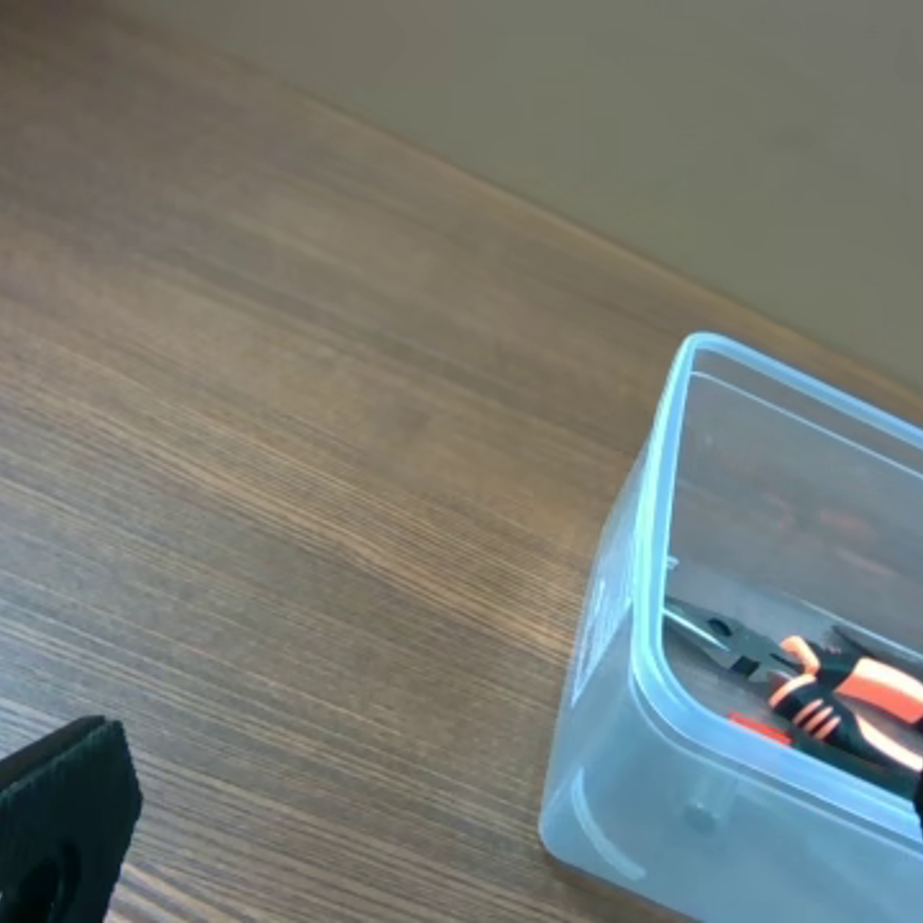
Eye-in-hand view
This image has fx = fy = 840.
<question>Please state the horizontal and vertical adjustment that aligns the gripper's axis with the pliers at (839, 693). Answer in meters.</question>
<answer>Shift 0.13 meters right and 0.16 meters down.</answer>
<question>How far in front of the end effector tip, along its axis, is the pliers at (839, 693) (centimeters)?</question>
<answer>Around 20 centimeters to go.</answer>
